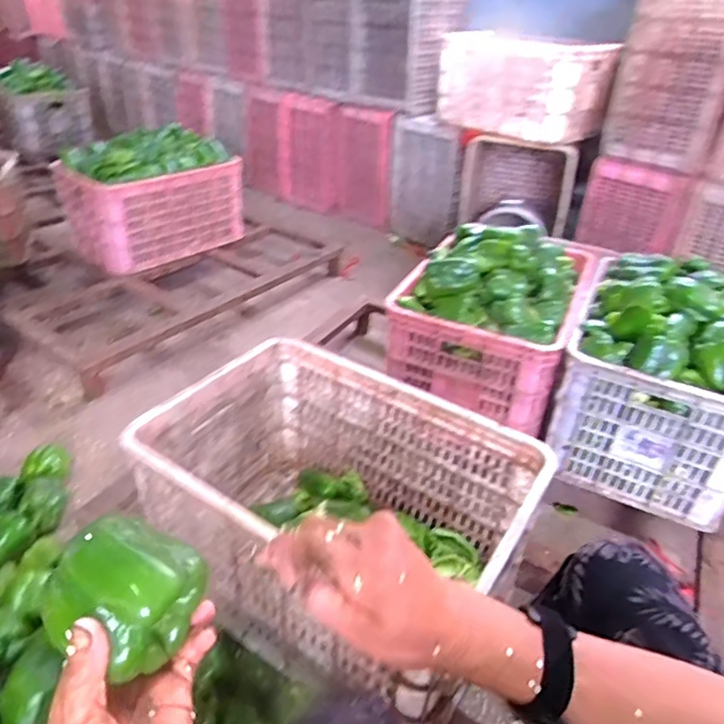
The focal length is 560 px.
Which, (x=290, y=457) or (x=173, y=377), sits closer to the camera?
(x=290, y=457)

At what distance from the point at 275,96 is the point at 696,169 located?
4.558ft

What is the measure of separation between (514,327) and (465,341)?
89mm

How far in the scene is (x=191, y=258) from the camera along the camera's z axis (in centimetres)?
173.3

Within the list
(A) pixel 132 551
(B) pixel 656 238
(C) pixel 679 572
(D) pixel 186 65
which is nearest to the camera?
(A) pixel 132 551

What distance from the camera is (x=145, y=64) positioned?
2.36 metres

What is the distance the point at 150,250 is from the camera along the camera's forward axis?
161.4 centimetres

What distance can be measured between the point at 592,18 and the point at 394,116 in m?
0.64

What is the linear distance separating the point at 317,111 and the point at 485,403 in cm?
128.4

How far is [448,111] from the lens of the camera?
1.55 metres

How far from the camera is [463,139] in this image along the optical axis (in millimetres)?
1537

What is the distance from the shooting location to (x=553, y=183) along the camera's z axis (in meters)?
1.50

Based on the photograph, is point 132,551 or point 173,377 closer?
point 132,551

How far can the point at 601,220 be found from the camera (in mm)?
1336

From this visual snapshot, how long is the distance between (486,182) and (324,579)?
1.49 metres

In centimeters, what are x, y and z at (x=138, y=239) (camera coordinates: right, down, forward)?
(-62.7, -34.4, 157.4)

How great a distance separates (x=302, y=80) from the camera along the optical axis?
1.88 meters

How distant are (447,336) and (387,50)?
102.9cm

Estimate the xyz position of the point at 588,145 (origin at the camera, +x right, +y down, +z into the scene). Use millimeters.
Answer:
(536, -513, 1328)

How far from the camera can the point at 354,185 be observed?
193.3cm

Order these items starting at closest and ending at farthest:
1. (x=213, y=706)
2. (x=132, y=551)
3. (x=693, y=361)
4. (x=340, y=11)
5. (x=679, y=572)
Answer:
1. (x=132, y=551)
2. (x=213, y=706)
3. (x=693, y=361)
4. (x=679, y=572)
5. (x=340, y=11)

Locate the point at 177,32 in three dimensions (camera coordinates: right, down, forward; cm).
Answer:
(-71.4, -127.7, 216.0)

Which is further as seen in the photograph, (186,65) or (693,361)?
(186,65)
